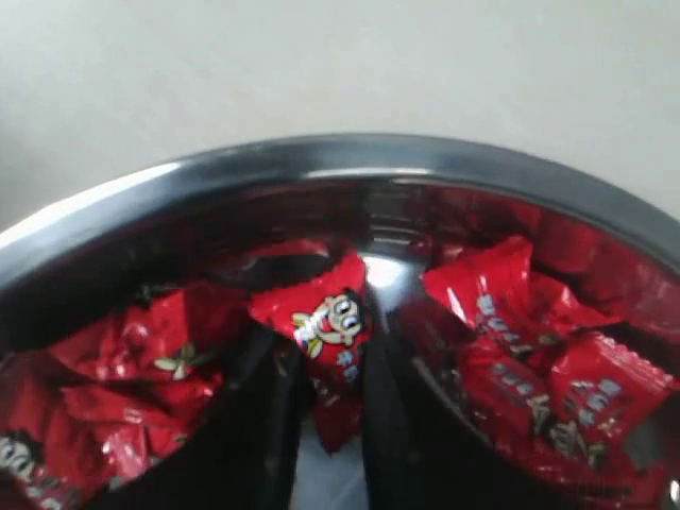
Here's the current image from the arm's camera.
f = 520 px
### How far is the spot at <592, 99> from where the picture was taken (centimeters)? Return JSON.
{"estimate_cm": 13.5}

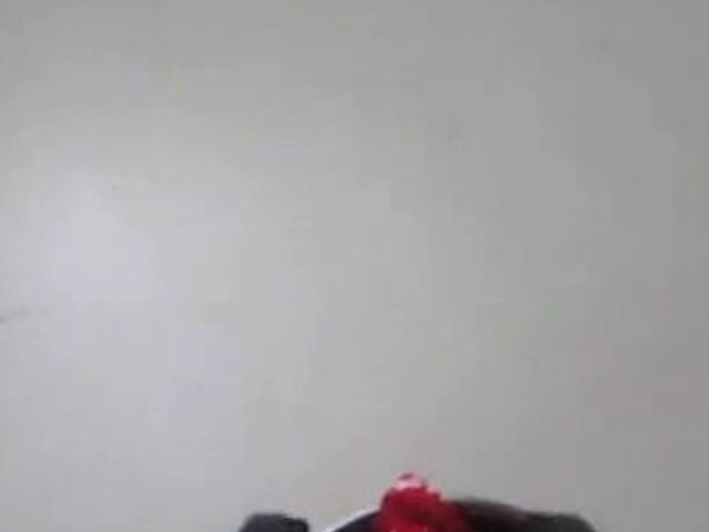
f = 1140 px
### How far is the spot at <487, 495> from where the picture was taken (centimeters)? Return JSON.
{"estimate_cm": 24.7}

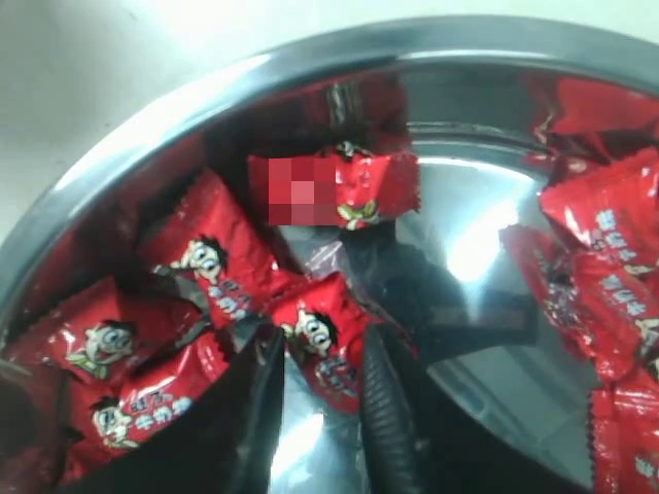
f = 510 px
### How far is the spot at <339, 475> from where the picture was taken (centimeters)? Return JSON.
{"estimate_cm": 14.6}

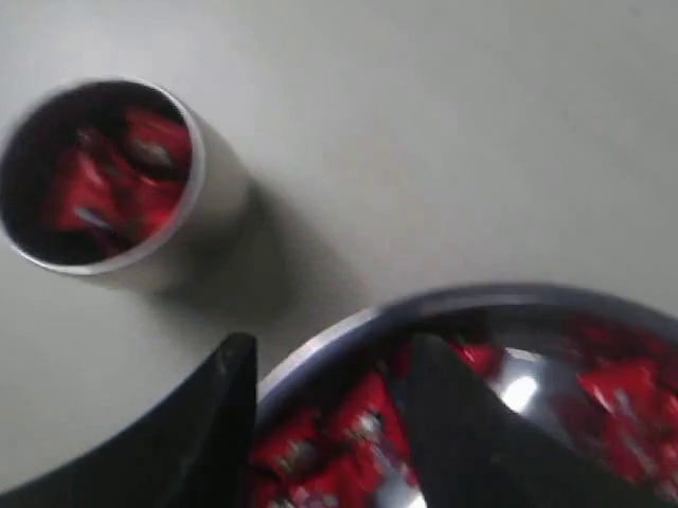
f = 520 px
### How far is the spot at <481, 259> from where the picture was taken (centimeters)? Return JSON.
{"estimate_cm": 21.9}

